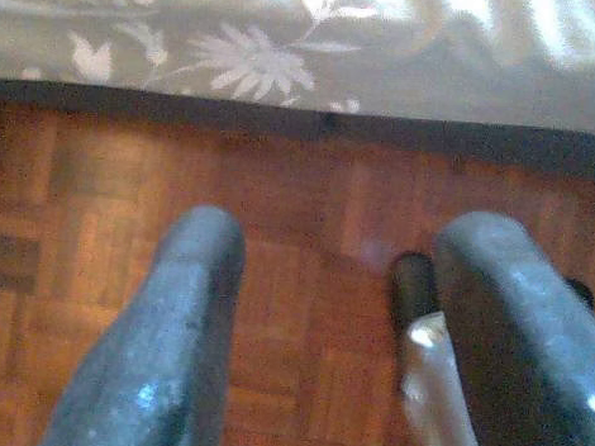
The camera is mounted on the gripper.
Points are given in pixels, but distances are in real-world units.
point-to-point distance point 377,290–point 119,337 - 63.1 centimeters
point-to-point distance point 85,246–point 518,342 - 70.4 centimeters
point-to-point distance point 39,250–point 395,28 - 60.4 centimeters
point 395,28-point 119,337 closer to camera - point 119,337
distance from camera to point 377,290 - 67.5 centimeters
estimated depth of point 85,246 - 69.4 centimeters
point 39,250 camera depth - 70.1 centimeters
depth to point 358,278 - 67.3 centimeters
